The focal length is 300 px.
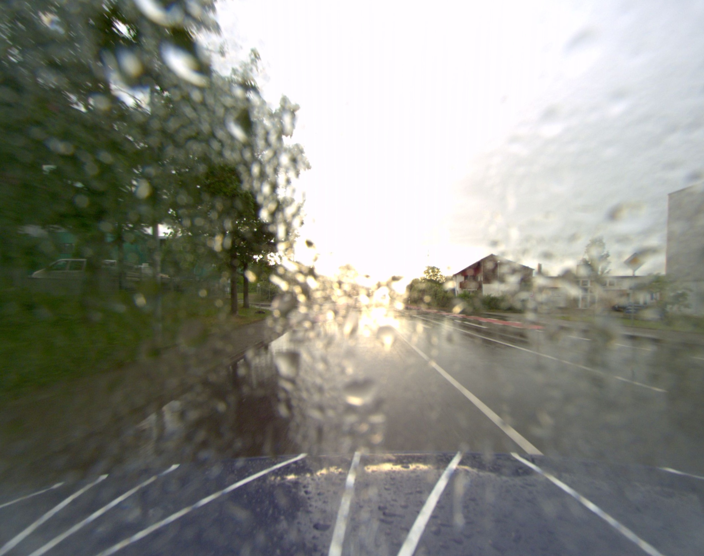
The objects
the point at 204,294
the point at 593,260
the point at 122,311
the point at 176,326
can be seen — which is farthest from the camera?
the point at 593,260

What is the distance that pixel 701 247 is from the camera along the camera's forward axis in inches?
899

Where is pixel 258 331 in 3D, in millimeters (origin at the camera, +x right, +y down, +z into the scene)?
(-3850, 2257, 12626)

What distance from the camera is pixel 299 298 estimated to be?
159 feet

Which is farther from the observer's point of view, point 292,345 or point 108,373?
point 292,345

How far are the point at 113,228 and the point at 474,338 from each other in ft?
35.5

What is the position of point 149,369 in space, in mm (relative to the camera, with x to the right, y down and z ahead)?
(-4367, 1980, 6555)

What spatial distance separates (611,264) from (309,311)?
77.0 feet

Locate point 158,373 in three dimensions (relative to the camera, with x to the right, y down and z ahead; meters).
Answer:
(-3.97, 1.96, 6.22)

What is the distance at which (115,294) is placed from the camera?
1191 centimetres

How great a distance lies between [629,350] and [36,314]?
1525cm

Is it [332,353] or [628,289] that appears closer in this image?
[332,353]

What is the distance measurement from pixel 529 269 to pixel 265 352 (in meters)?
48.0

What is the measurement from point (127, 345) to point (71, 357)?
1.19 metres

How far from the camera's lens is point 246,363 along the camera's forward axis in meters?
7.55

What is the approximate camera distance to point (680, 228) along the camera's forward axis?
24.7 m

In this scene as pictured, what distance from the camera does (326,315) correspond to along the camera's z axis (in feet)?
75.1

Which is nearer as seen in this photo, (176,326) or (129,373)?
(129,373)

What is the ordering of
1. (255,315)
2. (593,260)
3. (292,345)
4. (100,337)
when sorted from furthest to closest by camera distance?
1. (593,260)
2. (255,315)
3. (292,345)
4. (100,337)

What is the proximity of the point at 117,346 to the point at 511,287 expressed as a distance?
5045 centimetres

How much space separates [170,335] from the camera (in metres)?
10.2

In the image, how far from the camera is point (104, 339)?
6.52m

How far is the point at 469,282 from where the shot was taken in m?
51.7
